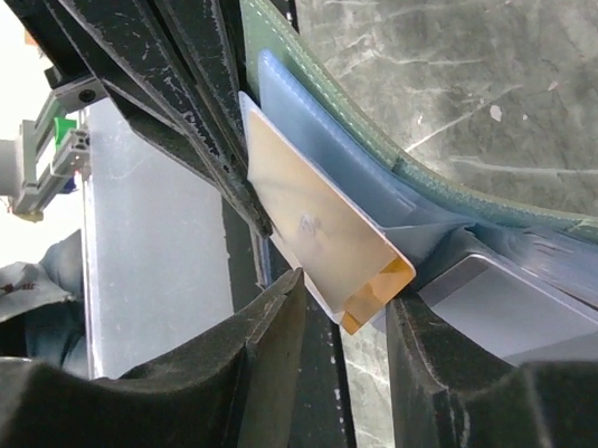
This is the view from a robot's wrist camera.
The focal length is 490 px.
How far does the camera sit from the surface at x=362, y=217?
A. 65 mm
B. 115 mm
B.

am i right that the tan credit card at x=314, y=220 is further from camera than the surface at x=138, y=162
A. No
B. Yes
A.

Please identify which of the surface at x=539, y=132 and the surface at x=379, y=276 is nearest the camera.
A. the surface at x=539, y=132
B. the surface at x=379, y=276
B.

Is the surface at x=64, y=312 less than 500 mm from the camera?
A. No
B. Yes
A.

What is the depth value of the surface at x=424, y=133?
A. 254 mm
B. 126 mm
A.

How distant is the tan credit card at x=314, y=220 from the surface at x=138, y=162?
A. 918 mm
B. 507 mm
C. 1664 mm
B.

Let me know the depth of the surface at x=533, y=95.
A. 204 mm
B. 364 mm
A.

